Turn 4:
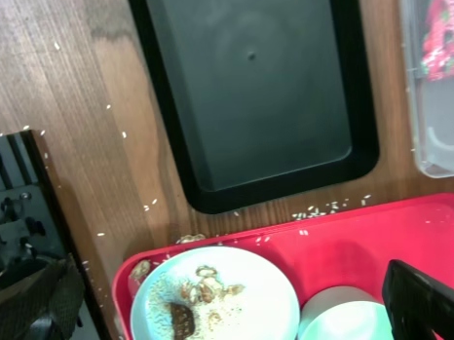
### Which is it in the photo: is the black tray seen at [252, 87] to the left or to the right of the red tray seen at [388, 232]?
Left

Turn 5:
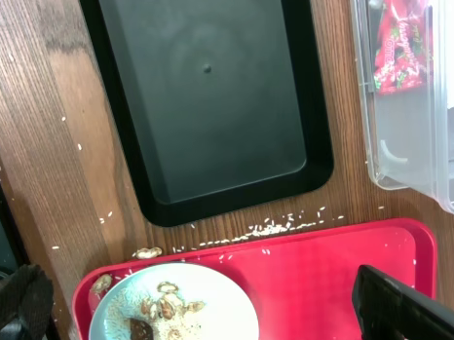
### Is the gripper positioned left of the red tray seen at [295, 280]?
Yes

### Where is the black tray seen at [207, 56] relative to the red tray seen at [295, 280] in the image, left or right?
Left

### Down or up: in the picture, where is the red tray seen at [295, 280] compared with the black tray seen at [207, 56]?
Down

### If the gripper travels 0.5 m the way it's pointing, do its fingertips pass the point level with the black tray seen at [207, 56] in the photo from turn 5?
Yes

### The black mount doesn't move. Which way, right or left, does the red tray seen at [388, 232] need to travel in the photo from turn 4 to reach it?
Left

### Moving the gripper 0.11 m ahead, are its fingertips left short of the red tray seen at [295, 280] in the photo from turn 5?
Yes

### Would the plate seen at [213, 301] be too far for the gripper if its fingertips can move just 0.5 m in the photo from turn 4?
No

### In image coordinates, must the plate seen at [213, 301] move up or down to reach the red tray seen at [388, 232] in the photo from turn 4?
Up

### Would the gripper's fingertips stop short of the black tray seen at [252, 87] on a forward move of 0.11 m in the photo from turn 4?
Yes

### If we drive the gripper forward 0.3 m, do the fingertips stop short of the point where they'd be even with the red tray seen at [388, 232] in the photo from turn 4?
No

